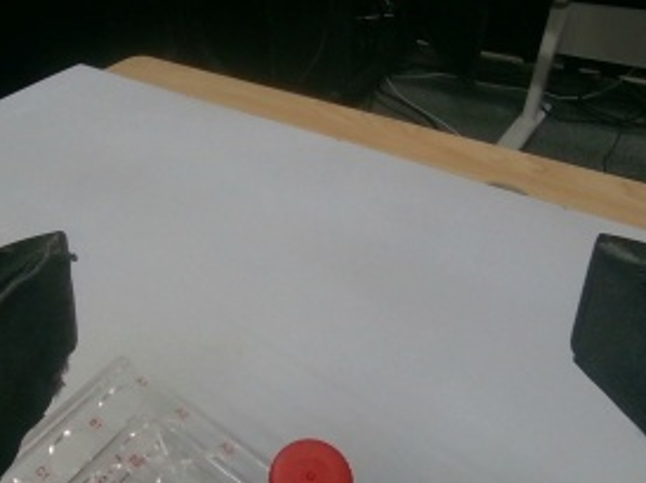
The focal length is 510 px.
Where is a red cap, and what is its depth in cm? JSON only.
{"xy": [310, 477], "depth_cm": 12.5}
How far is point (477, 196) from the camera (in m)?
0.411
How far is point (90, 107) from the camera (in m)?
0.582
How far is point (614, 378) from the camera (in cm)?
7.9
